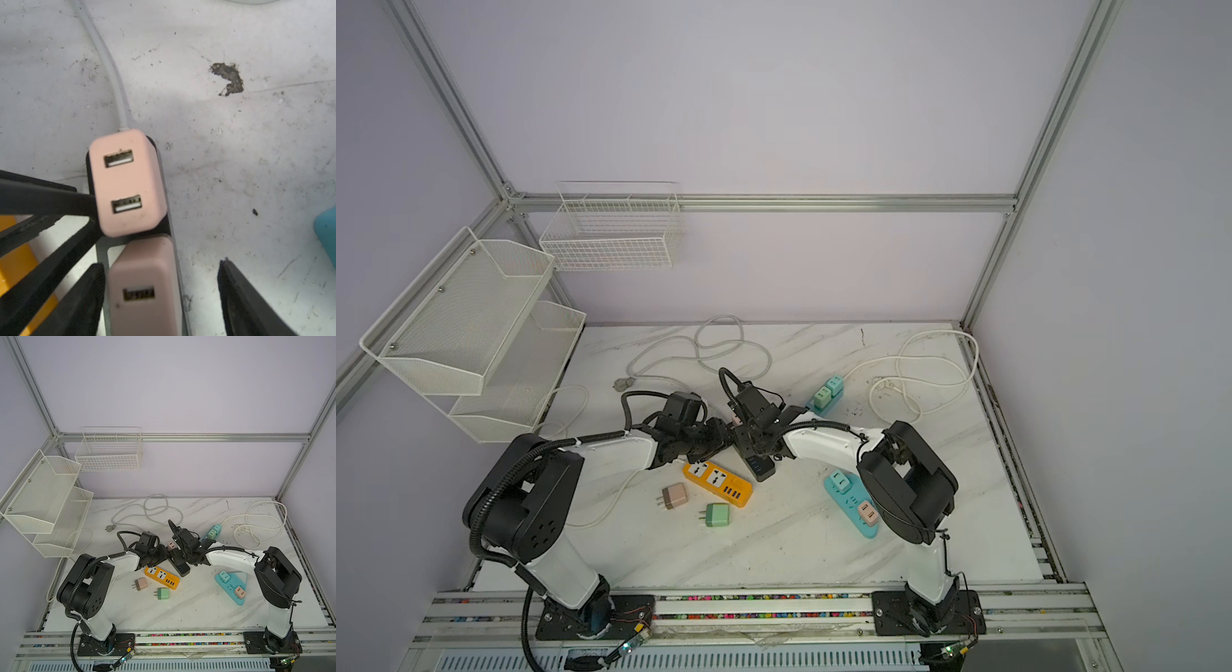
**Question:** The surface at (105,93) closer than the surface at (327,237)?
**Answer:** no

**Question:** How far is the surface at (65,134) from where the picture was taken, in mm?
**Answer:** 163 mm

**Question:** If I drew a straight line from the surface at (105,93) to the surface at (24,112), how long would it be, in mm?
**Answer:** 75 mm

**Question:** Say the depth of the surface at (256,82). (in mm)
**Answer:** 162 mm

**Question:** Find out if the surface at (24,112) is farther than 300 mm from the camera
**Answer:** no

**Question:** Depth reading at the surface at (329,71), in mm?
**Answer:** 160 mm

